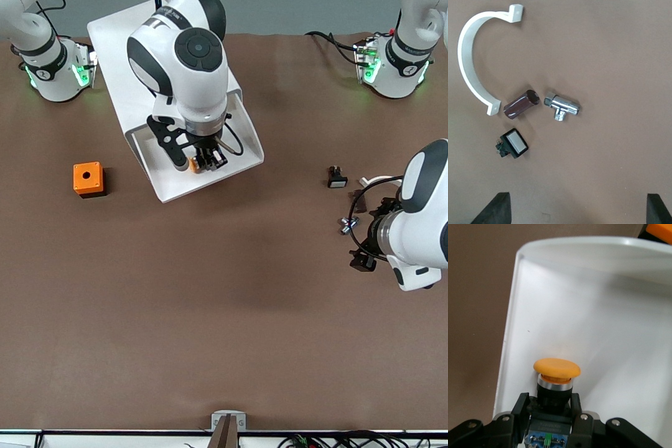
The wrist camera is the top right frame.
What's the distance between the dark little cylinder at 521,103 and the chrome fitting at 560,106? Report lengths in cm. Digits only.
7.1
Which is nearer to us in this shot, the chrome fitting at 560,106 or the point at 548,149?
chrome fitting at 560,106
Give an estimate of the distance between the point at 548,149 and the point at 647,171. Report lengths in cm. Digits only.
18.8
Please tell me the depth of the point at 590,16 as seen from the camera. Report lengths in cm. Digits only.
34.2
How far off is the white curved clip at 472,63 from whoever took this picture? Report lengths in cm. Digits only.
45.7
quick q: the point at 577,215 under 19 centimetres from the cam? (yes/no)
no
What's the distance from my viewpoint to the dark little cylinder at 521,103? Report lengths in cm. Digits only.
41.1
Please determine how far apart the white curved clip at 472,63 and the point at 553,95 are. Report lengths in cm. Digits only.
17.4
